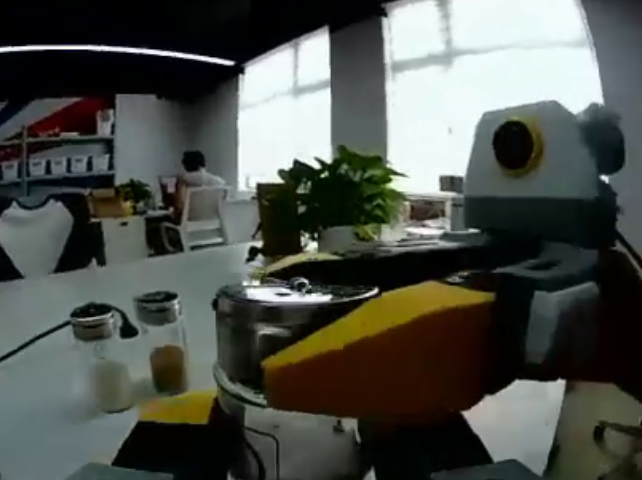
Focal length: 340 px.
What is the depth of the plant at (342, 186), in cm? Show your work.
Real size ~ 21.5 cm
Edge pixels: (335, 156), (353, 226)
Apparent size = sqrt((353 - 335)**2 + (226 - 156)**2) = 72 px
Distance = focal length * real size / apparent size = 340 * 21.5 / 72 = 101.5 cm
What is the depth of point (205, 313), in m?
0.658
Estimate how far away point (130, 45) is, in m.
2.863
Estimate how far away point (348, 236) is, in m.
0.968
